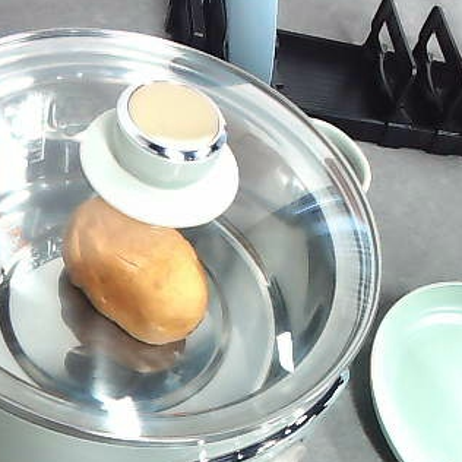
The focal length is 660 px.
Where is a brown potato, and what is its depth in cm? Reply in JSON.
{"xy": [136, 272], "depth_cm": 34.8}
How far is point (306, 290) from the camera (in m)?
0.39
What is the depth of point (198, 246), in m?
0.44
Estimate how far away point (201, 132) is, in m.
0.28
